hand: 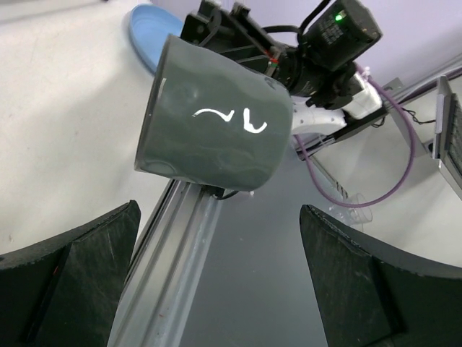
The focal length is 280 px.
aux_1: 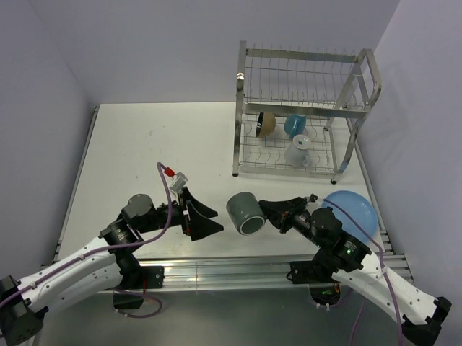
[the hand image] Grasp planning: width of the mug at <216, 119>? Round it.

roughly 0.09 m

